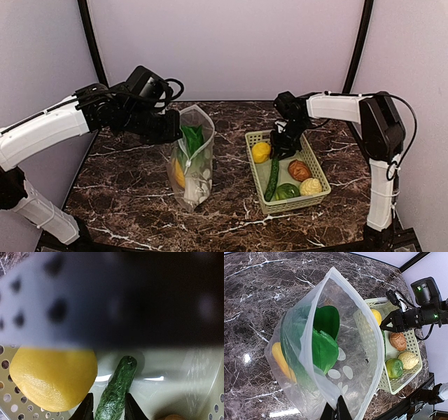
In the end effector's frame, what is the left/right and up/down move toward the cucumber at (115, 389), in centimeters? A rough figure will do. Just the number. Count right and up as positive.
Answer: 1, 1
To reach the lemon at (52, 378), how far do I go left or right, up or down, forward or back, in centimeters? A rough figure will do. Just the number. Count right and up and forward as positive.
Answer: -4, 3, -1
